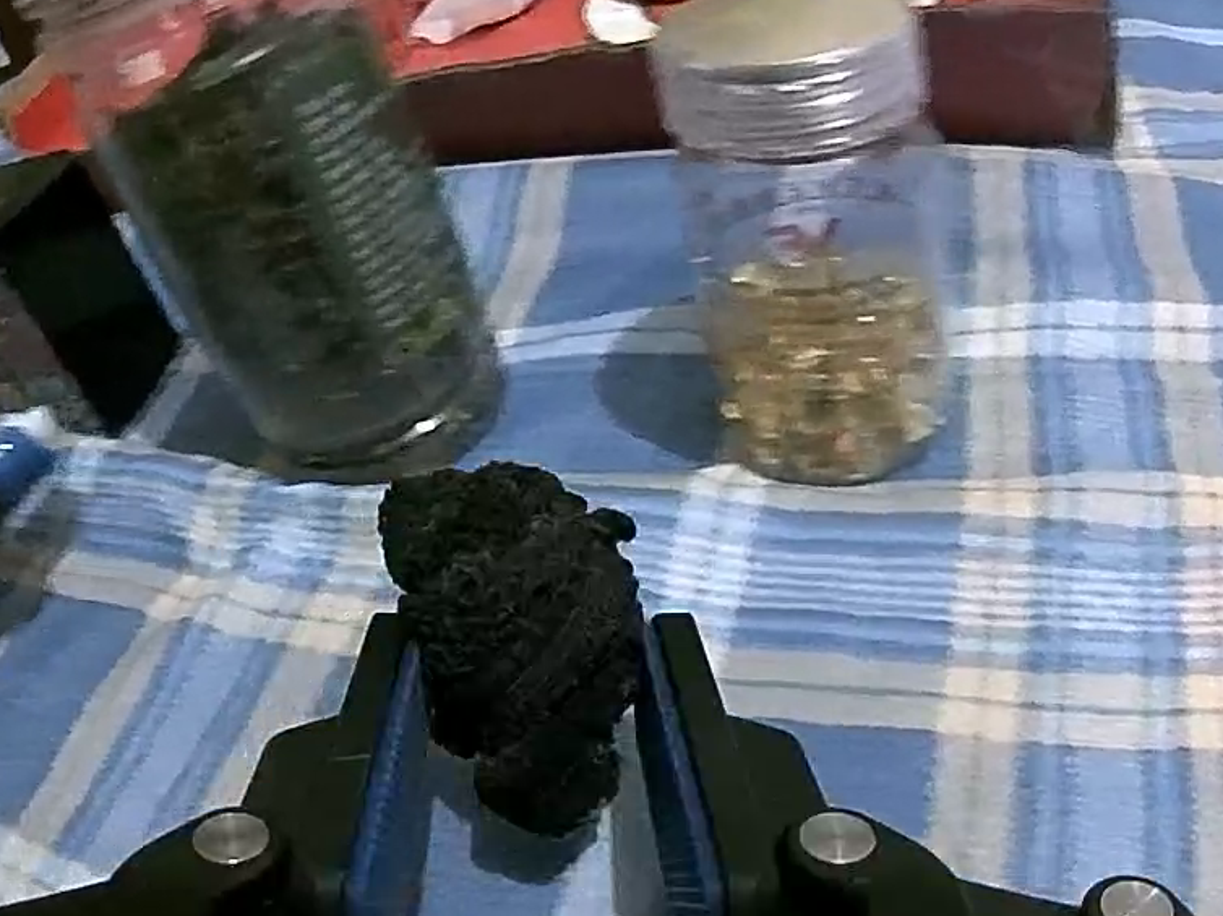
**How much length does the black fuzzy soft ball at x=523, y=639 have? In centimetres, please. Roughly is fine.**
5 centimetres.

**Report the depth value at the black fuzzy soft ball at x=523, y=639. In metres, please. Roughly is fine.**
0.10 metres.

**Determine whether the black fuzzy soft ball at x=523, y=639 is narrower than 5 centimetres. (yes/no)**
Yes.

